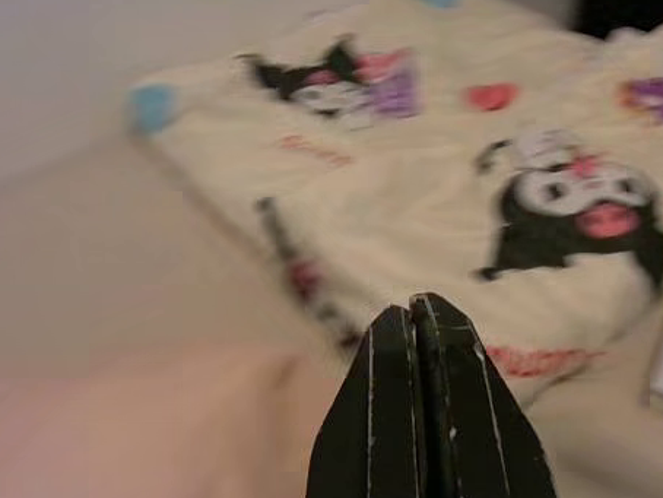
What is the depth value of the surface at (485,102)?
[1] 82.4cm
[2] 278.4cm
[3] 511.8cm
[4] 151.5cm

1

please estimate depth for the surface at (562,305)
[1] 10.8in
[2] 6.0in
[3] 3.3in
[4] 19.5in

4

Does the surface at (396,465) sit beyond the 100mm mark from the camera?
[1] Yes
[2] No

2

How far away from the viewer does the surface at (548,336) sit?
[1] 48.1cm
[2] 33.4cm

1

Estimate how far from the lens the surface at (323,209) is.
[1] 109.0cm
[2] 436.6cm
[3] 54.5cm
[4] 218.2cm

3

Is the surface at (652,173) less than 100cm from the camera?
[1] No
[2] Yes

2

